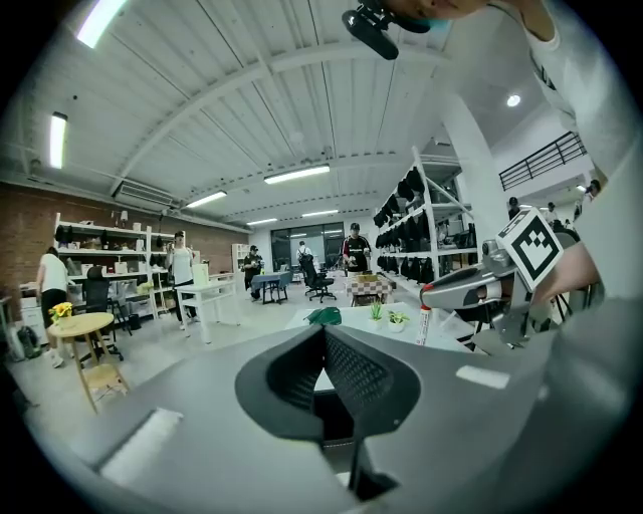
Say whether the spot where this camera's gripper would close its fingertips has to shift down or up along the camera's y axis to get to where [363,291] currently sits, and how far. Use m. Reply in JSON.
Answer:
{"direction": "down", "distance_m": 0.493}

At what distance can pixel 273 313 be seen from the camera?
282.9 centimetres

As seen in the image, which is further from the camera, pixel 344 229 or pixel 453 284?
pixel 344 229

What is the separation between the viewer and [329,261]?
467.5 centimetres

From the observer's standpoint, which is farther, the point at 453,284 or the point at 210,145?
the point at 210,145

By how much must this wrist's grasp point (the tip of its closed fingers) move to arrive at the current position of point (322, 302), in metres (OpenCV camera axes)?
(-0.042, 1.050, 3.193)

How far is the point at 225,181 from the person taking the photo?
106.97 inches

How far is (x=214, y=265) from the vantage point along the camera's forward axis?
13.517ft

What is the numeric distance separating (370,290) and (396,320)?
165.3cm

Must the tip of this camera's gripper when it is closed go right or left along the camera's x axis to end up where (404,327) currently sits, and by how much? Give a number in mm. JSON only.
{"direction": "right", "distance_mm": 315}

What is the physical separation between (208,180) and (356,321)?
362.9 centimetres

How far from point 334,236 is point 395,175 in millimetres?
2417

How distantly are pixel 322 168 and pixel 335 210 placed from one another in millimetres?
2254

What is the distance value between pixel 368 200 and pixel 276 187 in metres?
2.664

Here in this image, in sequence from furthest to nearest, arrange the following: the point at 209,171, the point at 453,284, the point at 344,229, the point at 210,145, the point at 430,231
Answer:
1. the point at 344,229
2. the point at 209,171
3. the point at 210,145
4. the point at 430,231
5. the point at 453,284

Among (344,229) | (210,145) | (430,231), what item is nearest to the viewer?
(430,231)

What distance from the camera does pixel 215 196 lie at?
2597mm

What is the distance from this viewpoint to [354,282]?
2.124 meters

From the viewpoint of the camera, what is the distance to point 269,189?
133.65 inches

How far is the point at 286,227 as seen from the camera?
15.313 ft

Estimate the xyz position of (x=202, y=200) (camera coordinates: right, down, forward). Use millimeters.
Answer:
(-2573, -1137, 2624)

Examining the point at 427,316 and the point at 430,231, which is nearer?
the point at 427,316

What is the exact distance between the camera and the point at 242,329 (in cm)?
209.5

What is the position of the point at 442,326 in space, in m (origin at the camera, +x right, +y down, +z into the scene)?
(1.046, 0.646, 1.055)

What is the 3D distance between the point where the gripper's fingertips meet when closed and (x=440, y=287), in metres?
0.170

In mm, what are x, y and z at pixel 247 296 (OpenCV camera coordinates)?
(-2286, 1302, 4203)

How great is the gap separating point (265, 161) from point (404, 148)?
2504 millimetres
